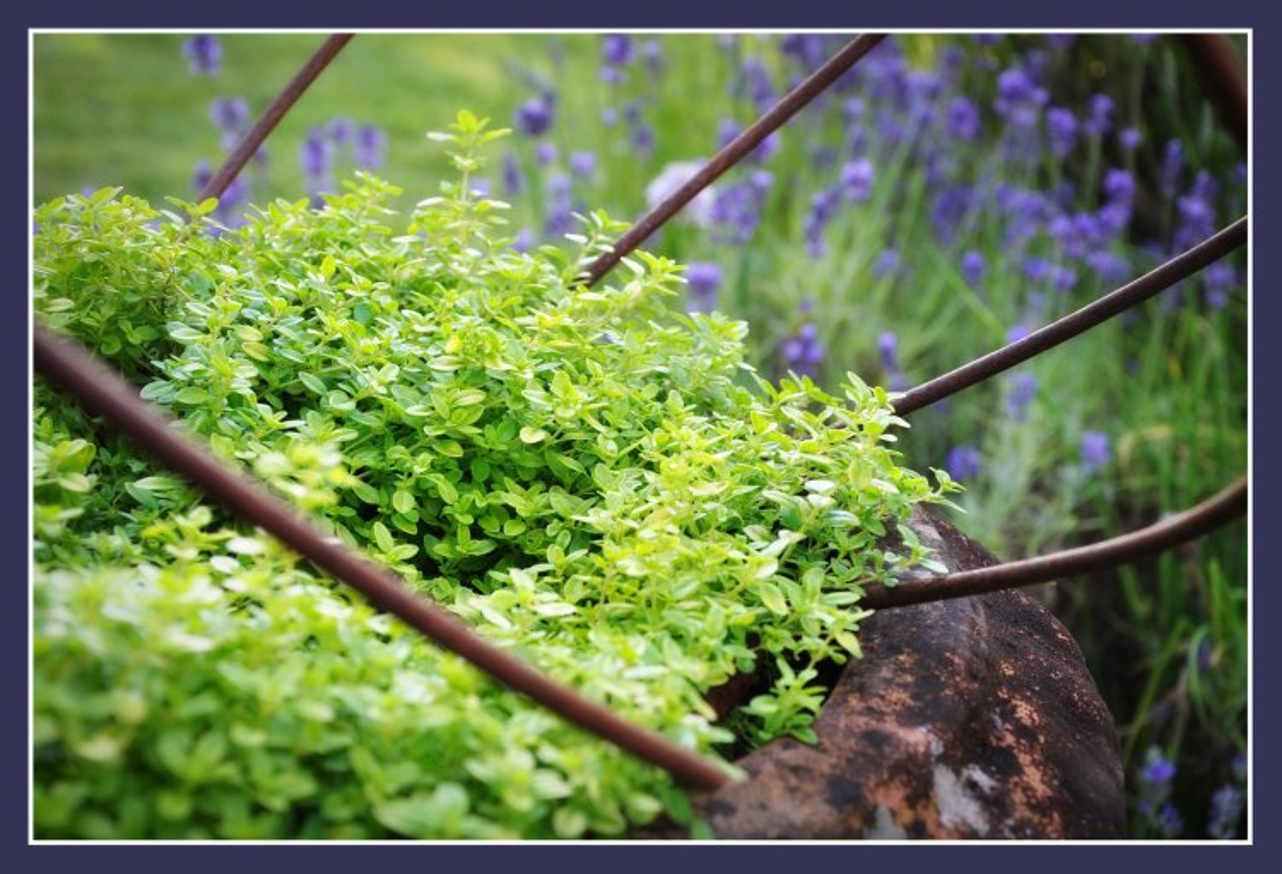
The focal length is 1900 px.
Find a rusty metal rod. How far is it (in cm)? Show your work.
Location: (342, 560)
Opposite edges: (35, 354), (717, 785)
Size in the image = sqrt((717 - 35)^2 + (785 - 354)^2) = 807 px
Physical size ≈ 21.9 cm
Depth = focal length * physical size / size in the image = 1900 * 21.9 / 807 = 51.6 cm
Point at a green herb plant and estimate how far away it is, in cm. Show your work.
Location: (443, 490)
Opposite edges: (40, 524), (949, 490)
Size in the image = sqrt((949 - 40)^2 + (524 - 490)^2) = 910 px
Physical size ≈ 30.2 cm
Depth = focal length * physical size / size in the image = 1900 * 30.2 / 910 = 63.1 cm
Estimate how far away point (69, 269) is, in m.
0.677
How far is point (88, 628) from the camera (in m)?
0.499
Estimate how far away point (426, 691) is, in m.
0.530
